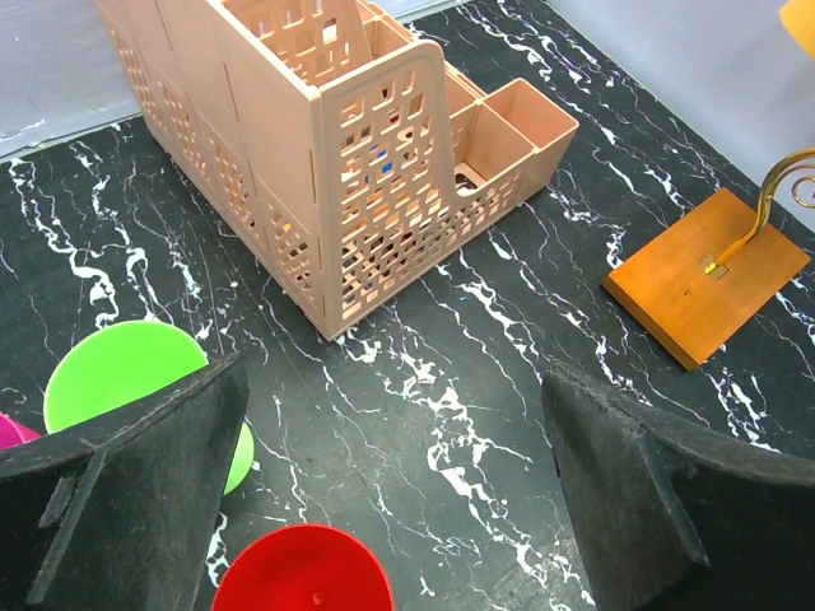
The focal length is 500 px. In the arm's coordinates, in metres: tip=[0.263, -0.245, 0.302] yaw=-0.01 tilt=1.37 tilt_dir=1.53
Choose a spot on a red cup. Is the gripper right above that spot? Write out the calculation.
Red cup: pixel (303, 567)
Going straight down, the gripper lands at: (354, 501)
Error right in the image ≈ -0.032 m
Error up in the image ≈ -0.048 m
Image right, in the arm's axes = (cos(yaw), sin(yaw)) = (cos(-0.01), sin(-0.01)) = (1.000, -0.010)
Image up, in the arm's axes = (-sin(yaw), cos(yaw)) = (0.010, 1.000)
Move = error right * image right + error up * image up = -0.032 * (1.000, -0.010) + (-0.048) * (0.010, 1.000) = (-0.032, -0.048) m
Goal = tip + move = (0.263, -0.245) + (-0.032, -0.048) = (0.231, -0.293) m
Distance to move = sqrt((-0.032)^2 + (-0.048)^2) = 0.058 m
Lined up (within 0.02 m)? 0.058 >= 0.02, so no
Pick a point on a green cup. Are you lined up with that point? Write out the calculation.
Green cup: pixel (131, 359)
Going straight down, the gripper lands at: (354, 501)
Error right in the image ≈ -0.137 m
Error up in the image ≈ 0.056 m
Image right, in the arm's axes = (cos(yaw), sin(yaw)) = (cos(-0.01), sin(-0.01)) = (1.000, -0.010)
Image up, in the arm's axes = (-sin(yaw), cos(yaw)) = (0.010, 1.000)
Move = error right * image right + error up * image up = -0.137 * (1.000, -0.010) + 0.056 * (0.010, 1.000) = (-0.136, 0.057) m
Goal = tip + move = (0.263, -0.245) + (-0.136, 0.057) = (0.127, -0.188) m
Distance to move = sqrt((-0.136)^2 + 0.057^2) = 0.147 m
Lined up (within 0.02 m)? 0.147 >= 0.02, so no
